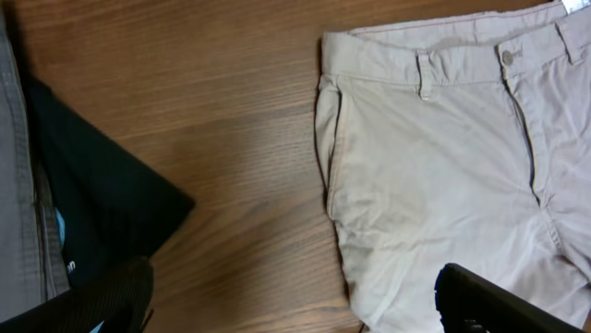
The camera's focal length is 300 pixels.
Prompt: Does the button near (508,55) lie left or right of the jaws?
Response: Right, that's it.

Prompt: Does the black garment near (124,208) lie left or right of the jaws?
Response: Left, that's it.

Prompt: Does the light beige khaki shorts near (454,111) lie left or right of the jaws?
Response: Right, that's it.

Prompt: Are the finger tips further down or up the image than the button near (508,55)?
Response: In the image, the finger tips appear further down.

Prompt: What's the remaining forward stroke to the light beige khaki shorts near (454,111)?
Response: Around 10.6 inches to go.

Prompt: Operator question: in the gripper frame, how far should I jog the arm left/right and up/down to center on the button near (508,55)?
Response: Aligning the claw with the button near (508,55) in the gripper frame takes 9.9 inches to the right and 1.4 inches up.

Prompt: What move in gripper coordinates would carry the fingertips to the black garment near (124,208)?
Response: The gripper should go 6.7 inches to the left, 3.7 inches down and 6.9 inches forward.

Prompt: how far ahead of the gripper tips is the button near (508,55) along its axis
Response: It's 12.0 inches.

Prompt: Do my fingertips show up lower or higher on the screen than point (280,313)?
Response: The fingertips are higher in the image.

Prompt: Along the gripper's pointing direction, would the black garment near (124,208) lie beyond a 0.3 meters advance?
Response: no

